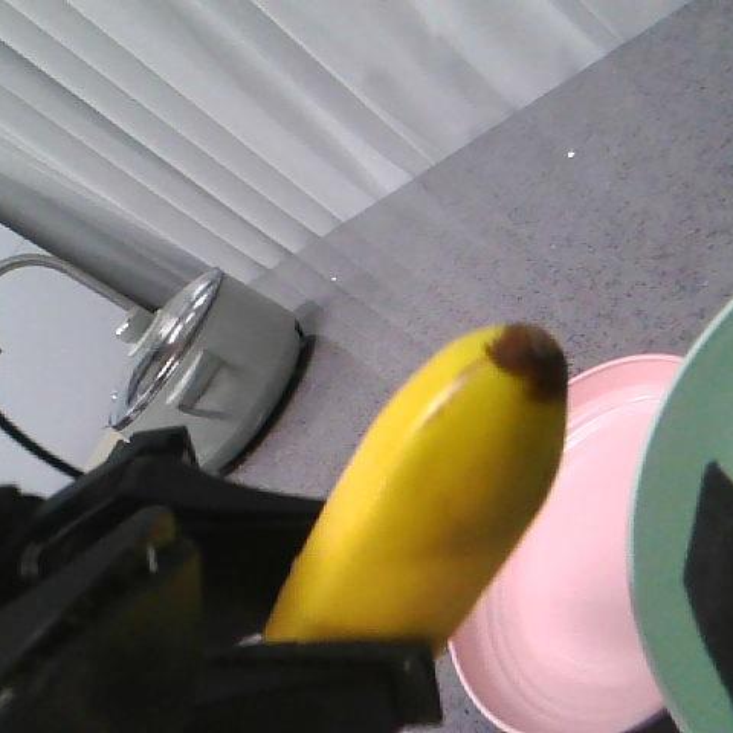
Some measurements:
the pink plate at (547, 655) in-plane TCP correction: Right: 0.058 m, then down: 0.205 m.
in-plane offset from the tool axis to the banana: Left: 0.000 m, then up: 0.007 m.
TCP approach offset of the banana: 0.007 m.
